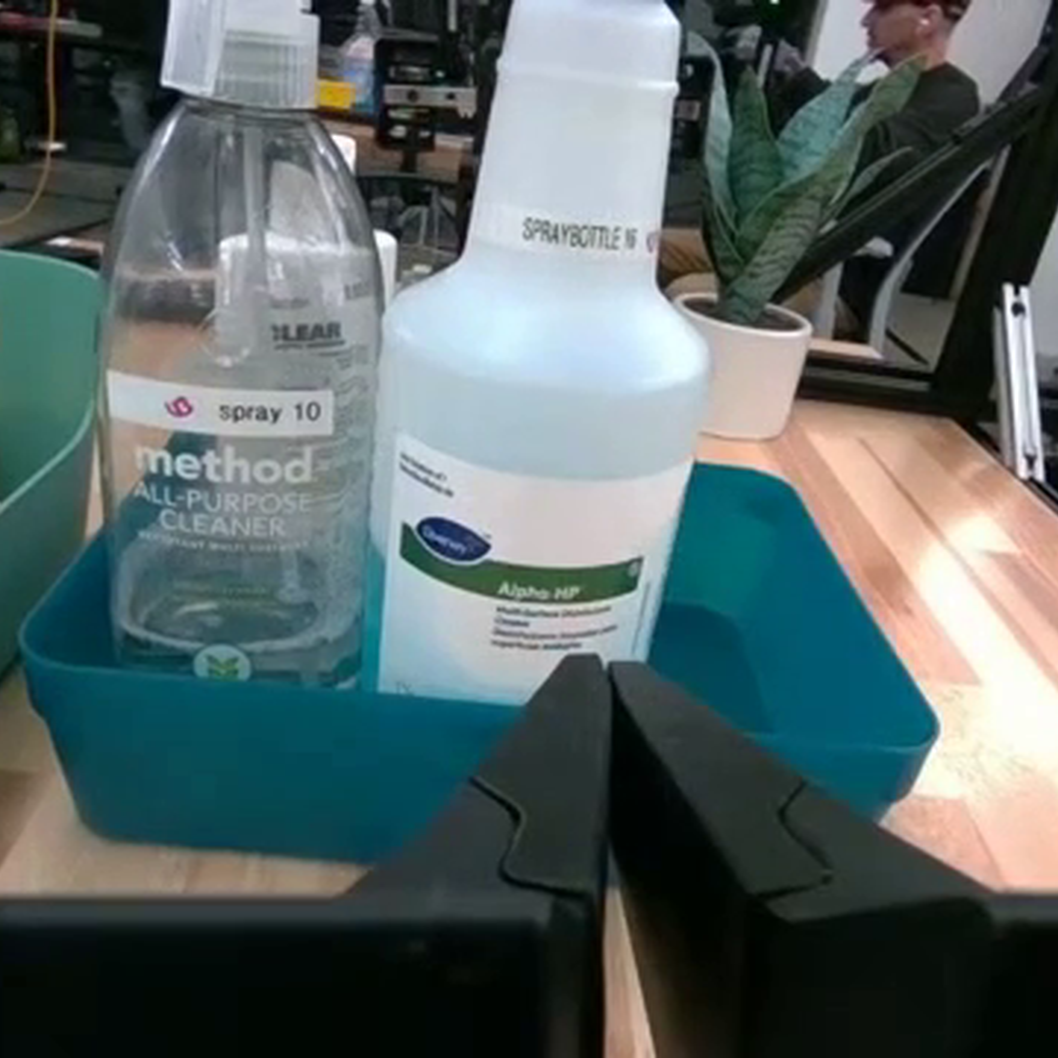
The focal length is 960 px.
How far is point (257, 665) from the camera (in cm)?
27.9
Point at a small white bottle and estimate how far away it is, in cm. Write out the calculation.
Pixel: (542, 354)
Edges: (386, 339), (705, 360)
Size in pixels = sqrt((705 - 386)^2 + (360 - 339)^2) = 320 px
Real size ≈ 7.8 cm
Distance = focal length * real size / size in pixels = 960 * 7.8 / 320 = 23.4 cm
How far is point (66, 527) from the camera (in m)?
0.344
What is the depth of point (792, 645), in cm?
37.4
